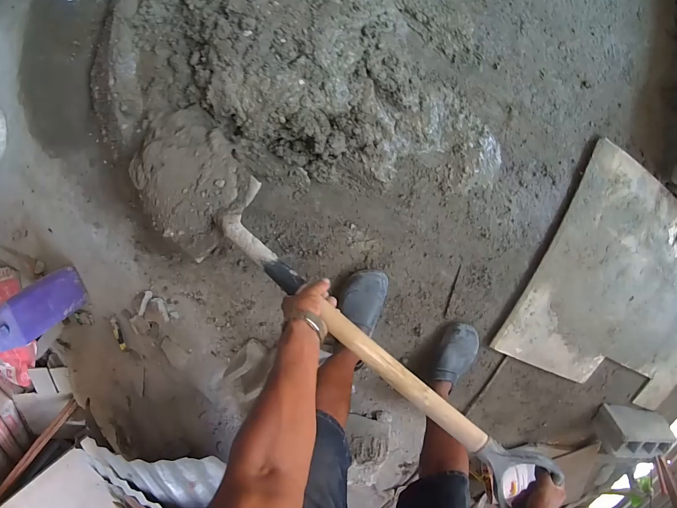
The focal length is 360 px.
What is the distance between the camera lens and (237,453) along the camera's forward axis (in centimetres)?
32.8

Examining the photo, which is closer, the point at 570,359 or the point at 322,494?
the point at 322,494

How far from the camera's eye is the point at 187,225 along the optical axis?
691mm

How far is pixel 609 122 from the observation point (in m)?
0.666

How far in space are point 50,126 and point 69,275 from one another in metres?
0.552

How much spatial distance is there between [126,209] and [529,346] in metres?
1.270

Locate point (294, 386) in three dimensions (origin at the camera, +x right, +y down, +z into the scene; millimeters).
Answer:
(-52, 161, 412)

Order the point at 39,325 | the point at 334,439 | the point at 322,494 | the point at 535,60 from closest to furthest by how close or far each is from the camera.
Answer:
1. the point at 322,494
2. the point at 334,439
3. the point at 535,60
4. the point at 39,325

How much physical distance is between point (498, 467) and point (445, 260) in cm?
51.9

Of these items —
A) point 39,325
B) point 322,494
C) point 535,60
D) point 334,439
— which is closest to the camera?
point 322,494

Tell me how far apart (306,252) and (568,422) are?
1.115 metres

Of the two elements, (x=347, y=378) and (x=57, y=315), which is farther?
(x=57, y=315)

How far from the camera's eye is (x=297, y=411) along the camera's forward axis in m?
0.383

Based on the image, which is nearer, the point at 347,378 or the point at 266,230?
the point at 347,378

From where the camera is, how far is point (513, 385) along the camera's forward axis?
3.188 feet

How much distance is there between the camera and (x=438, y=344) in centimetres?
95.1

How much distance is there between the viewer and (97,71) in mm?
738

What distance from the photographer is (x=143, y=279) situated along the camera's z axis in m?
1.035

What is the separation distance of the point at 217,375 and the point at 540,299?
100.5cm

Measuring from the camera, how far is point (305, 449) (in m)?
0.357

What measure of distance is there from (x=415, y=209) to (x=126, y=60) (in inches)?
31.99

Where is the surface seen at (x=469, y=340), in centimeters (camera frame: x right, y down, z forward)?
(35.1, 22.6, 88.7)

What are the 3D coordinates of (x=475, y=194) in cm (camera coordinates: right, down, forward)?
(32.8, -14.0, 80.1)
